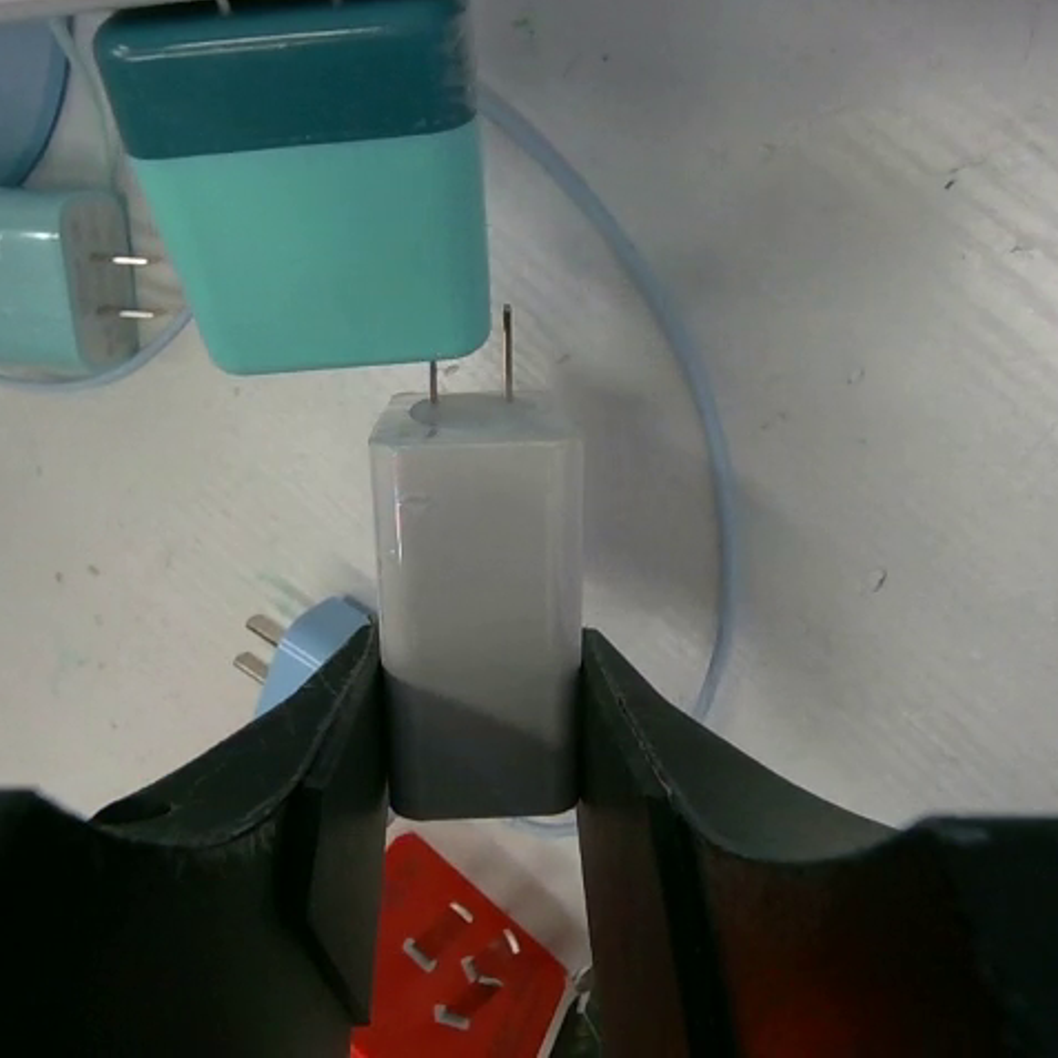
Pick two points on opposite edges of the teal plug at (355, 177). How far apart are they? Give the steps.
Actual span ≈ 4.3 cm
Endpoints: (144, 193), (480, 168)
Span in the image = √((480 − 144)² + (193 − 168)²) = 337 px
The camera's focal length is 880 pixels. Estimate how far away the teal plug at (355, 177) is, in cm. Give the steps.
Distance from the camera = focal length × actual span ÷ span in the image = 880 × 4.3 ÷ 337 = 11.2 cm
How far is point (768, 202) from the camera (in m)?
0.17
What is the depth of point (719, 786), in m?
0.08
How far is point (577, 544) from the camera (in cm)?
12.5
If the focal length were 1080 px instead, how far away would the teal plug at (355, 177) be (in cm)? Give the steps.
Distance from the camera = focal length × actual span ÷ span in the image = 1080 × 4.3 ÷ 337 = 13.8 cm
